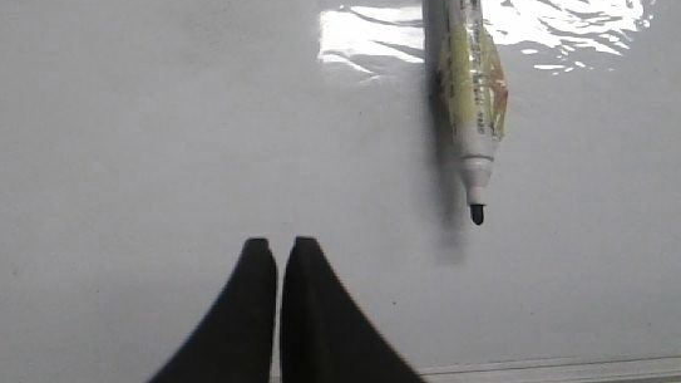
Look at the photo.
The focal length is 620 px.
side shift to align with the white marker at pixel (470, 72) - right: 8.2cm
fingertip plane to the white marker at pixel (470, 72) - 14.8cm
